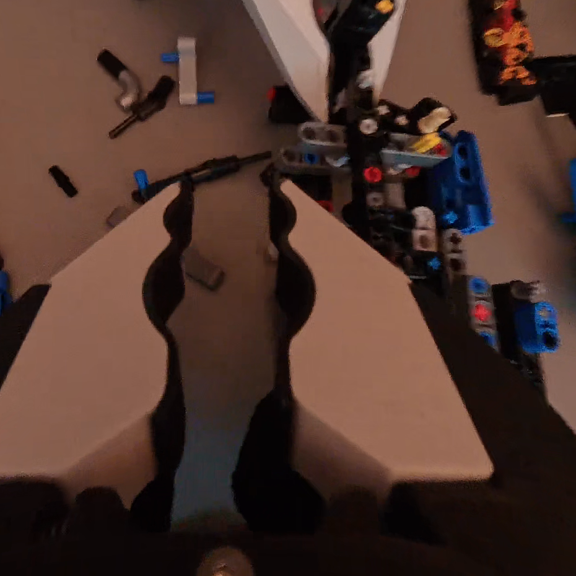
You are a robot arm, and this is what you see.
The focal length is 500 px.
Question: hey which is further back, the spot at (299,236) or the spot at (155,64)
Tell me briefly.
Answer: The spot at (155,64) is the farther one.

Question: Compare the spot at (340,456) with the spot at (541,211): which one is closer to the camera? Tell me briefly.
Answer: The spot at (340,456) is in front.

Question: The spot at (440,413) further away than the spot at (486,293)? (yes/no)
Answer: No

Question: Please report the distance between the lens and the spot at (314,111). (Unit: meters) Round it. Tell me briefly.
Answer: Maybe 0.17 m.

